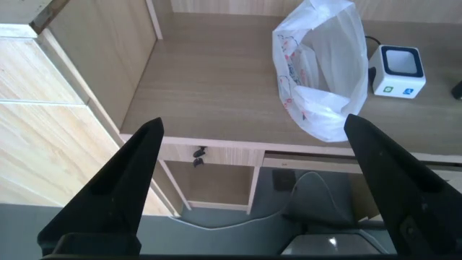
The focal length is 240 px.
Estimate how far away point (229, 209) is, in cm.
114.0
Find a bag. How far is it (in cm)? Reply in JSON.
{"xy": [320, 51], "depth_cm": 61.9}
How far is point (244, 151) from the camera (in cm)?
57.3
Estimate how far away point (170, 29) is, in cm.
73.4
